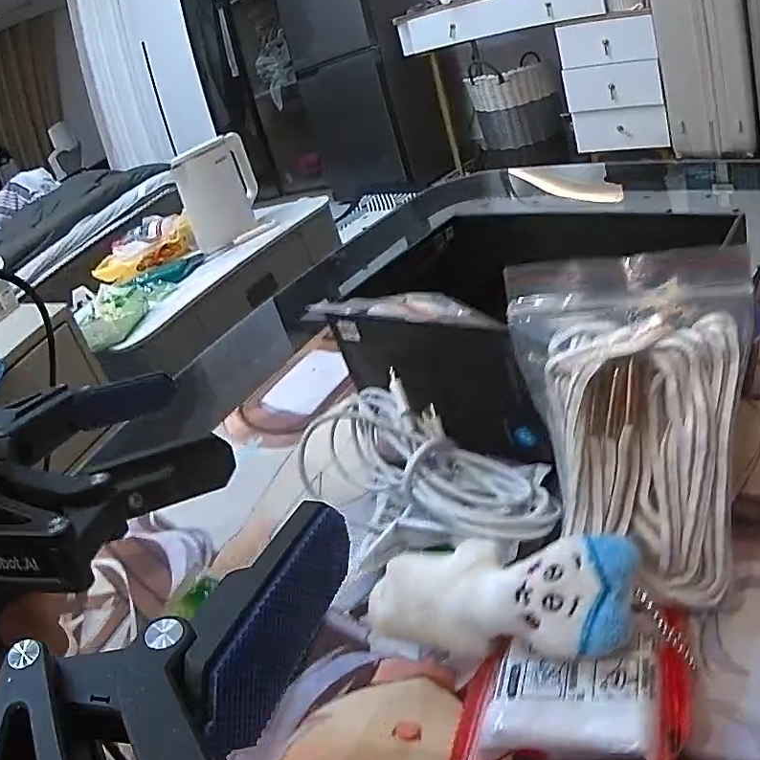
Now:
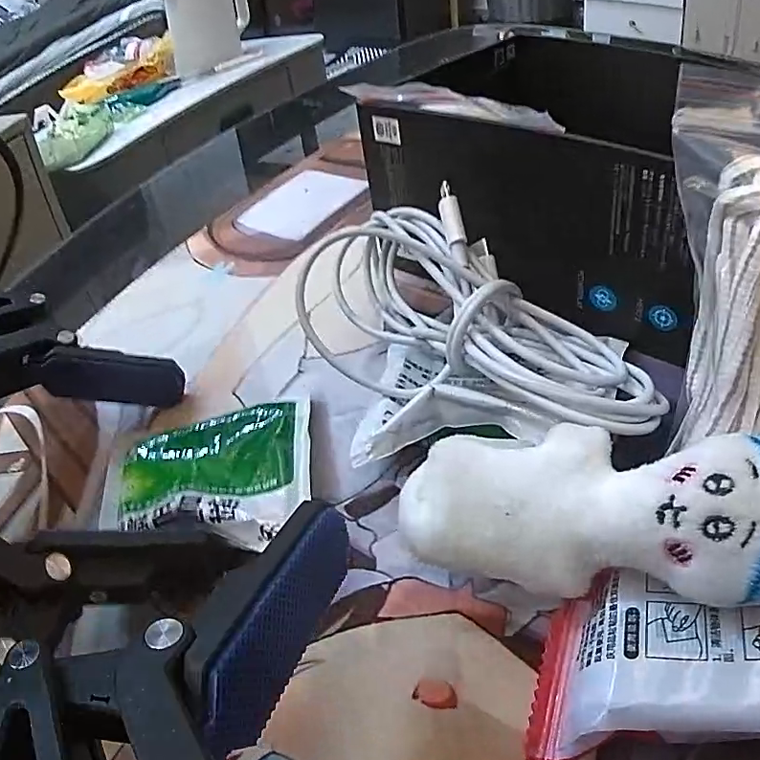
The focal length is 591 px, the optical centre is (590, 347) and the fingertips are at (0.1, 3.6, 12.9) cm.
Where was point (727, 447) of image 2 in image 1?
[566, 545]
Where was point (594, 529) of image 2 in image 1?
[480, 609]
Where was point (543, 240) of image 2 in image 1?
[469, 401]
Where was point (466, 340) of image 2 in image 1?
[413, 486]
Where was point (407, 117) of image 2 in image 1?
[359, 320]
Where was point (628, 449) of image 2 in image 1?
[526, 550]
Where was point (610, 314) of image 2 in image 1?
[532, 448]
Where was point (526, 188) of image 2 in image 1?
[448, 365]
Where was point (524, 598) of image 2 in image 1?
[463, 662]
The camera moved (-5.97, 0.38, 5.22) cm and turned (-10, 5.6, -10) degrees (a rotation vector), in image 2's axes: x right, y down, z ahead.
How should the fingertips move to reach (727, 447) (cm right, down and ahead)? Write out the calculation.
Match in image 1: (566, 545)
Lens distortion: small
Without the rotation = (566, 545) rotated by (10, -5.6, 10) degrees = (486, 426)
Parallax in x = 486 - 727 = -241 px
Pixels from centre = 486 - 590 = -104 px
Depth = (focal length * move right - pixels from centre * move ahead) / parallax = (591 * (-5.97) - (-104) * 5.22) / (-241) = (-3528.27 - (-542.88)) / (-241) = -2985.39 / (-241) = 12.4 cm
Right of the camera ~ 3.0 cm
Down from the camera ~ 2.2 cm
From the fingertips = (right, down, depth) - fingertips = (3.0, 2.2, 12.4) - (0.1, 3.6, 12.9) = (2.9, -1.4, -0.5) cm
Between the fingers? maybe
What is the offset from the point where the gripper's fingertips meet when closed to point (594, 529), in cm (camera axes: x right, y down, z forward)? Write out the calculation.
Match in image 1: (480, 609)
Lens distortion: too large to triangulate
Depth by eye ~ 11.6 cm
Right of the camera = (x - centre x) * depth / focal length = (594 - 590) * 11.6 / 591 = 0.1 cm
Down from the camera = (y - centre y) * depth / focal length = (529 - 347) * 11.6 / 591 = 3.6 cm
From the fingertips = (right, down, depth) - fingertips = (0.1, 3.6, 11.6) - (0.1, 3.6, 12.9) = (0.0, 0.0, -1.3) cm
Between the fingers? yes
